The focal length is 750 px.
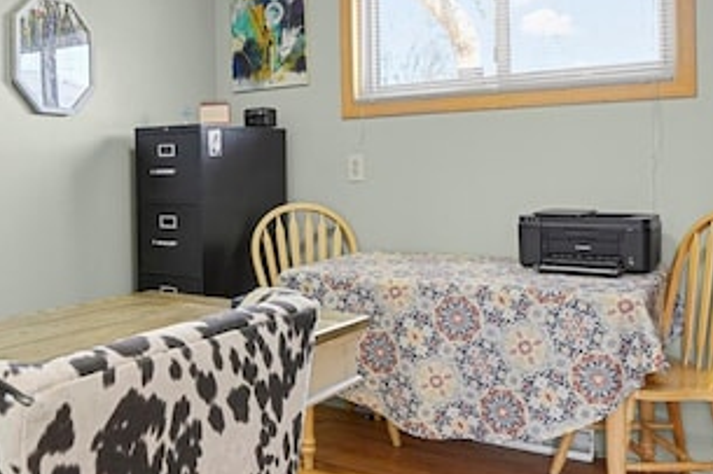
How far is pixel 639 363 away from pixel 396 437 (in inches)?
44.3

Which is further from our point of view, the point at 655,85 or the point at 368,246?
the point at 368,246

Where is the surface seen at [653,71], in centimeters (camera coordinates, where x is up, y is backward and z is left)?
(62, -294, -108)

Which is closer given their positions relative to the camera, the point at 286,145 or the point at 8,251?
the point at 8,251

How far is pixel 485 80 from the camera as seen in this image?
10.6ft

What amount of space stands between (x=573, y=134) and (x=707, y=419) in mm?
1108

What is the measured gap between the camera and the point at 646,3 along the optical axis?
295 centimetres

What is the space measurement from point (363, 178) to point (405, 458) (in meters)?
1.21

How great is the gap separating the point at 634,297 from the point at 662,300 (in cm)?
49

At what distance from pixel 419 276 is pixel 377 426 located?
36.8 inches

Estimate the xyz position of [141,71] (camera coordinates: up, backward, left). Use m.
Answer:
(0.77, -3.35, 1.00)

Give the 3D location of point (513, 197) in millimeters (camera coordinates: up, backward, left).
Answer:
(170, -3165, -615)

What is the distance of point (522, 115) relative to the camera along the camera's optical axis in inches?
123

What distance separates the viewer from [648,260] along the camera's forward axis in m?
2.65

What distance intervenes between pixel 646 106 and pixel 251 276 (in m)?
1.77

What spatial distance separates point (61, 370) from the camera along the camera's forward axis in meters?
0.61

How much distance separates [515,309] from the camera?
8.15ft

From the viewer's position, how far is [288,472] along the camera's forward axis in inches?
37.9

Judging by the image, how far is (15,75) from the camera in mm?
2724

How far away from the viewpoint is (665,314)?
281 cm

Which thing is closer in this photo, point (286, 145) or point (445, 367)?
point (445, 367)
